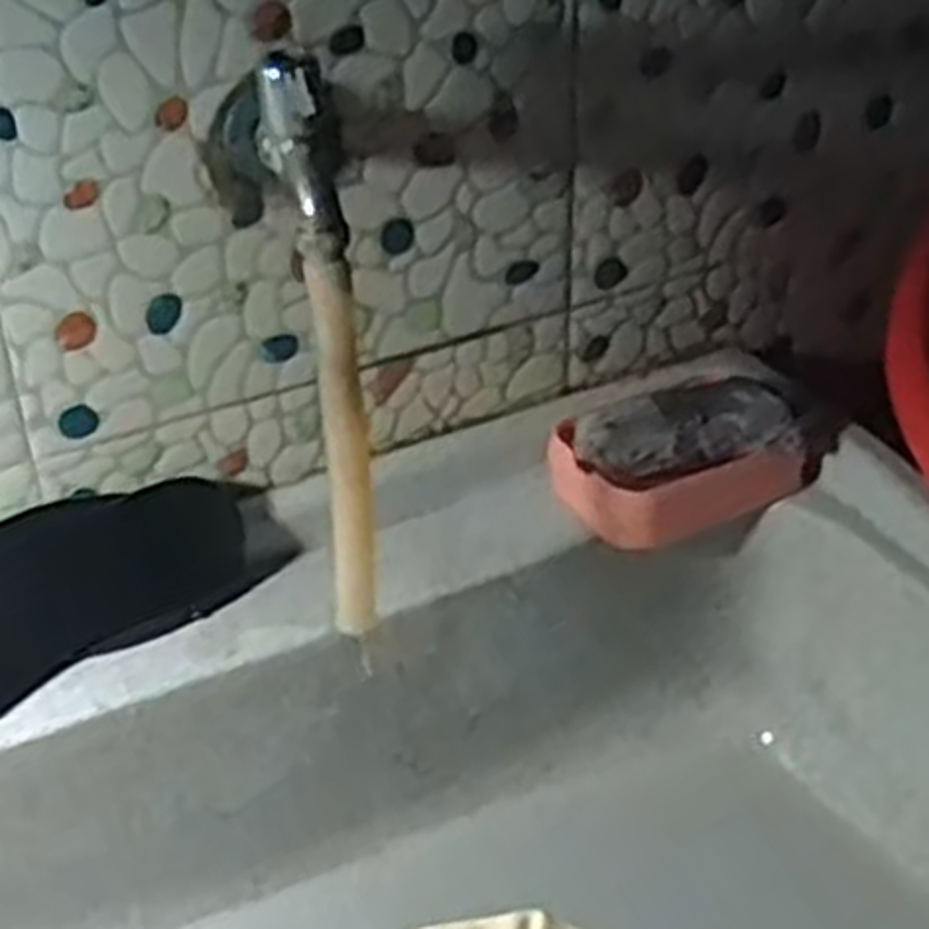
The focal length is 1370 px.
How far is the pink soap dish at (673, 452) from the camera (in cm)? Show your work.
Endpoints: (558, 499), (833, 413)
Physical size ≈ 15.2 cm
Apparent size = sqrt((833 - 558)^2 + (499 - 413)^2) = 288 px
Depth = focal length * physical size / apparent size = 1370 * 15.2 / 288 = 72.3 cm
